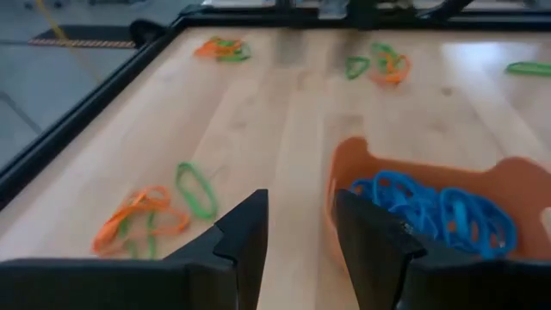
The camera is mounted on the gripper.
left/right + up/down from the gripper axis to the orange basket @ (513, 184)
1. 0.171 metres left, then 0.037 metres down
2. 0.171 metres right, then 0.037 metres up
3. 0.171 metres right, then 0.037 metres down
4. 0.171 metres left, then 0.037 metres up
3
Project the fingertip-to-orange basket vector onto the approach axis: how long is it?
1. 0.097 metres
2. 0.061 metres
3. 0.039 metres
1
